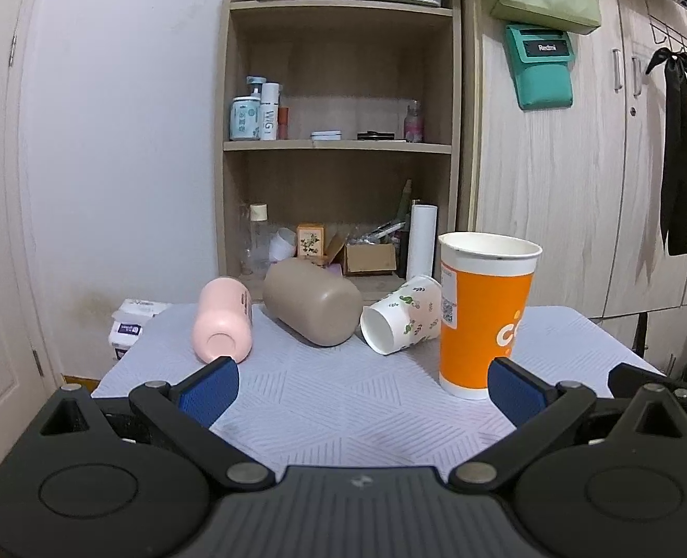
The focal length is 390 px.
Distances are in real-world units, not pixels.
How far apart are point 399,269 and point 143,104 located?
0.905 meters

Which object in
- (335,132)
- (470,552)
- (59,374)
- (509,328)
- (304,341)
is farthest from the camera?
(59,374)

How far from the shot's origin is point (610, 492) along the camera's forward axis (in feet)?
0.150

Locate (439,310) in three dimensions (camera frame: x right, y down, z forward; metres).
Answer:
(0.100, 0.033, 0.398)

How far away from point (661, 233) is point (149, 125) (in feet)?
4.636

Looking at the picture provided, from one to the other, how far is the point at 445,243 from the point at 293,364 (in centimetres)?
18.7

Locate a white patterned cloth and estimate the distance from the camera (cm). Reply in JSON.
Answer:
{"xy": [344, 407], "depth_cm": 31.0}

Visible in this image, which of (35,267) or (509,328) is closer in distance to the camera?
(509,328)

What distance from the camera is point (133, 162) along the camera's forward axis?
1038mm

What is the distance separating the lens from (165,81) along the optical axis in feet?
3.189

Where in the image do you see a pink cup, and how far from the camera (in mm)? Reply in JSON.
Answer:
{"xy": [223, 323], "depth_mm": 340}

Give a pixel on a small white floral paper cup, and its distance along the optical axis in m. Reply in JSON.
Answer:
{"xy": [401, 315], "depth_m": 0.379}

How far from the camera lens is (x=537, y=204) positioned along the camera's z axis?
27.74 inches

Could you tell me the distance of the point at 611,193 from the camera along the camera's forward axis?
0.700 m

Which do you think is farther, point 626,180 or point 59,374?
point 59,374

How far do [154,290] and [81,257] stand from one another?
307mm

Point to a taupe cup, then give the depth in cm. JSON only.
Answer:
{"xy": [313, 302], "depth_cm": 38.3}

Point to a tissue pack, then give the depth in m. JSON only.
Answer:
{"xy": [133, 320], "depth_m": 0.891}

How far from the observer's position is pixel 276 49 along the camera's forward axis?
0.886 meters

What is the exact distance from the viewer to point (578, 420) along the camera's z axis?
73mm

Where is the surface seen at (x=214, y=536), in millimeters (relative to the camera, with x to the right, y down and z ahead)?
(-19, 37, 45)

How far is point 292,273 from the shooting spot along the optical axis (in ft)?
1.390
